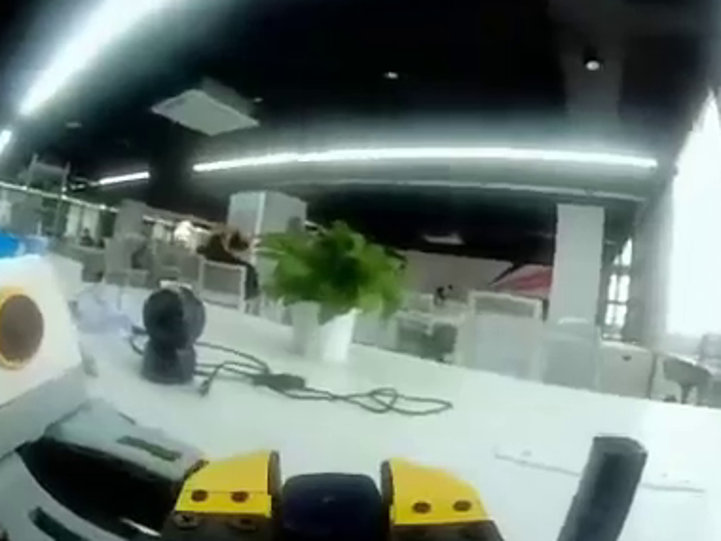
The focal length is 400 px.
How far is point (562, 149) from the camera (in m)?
3.299
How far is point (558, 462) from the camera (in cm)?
41.3
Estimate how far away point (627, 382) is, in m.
2.095
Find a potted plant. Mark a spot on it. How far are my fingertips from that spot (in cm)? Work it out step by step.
Where the fingertips would meet: at (380, 427), depth ~ 12.8 cm
Potted plant: at (331, 276), depth ~ 85.9 cm
Ahead = object depth - fingertip depth = 85.9 - 12.8 = 73.1 cm
Right of the fingertips ~ -4.6 cm
Down from the fingertips ~ -2.8 cm
Distance = sqrt(ahead**2 + right**2 + down**2) = sqrt(73.1**2 + (-4.6)**2 + (-2.8)**2) = 73.3 cm
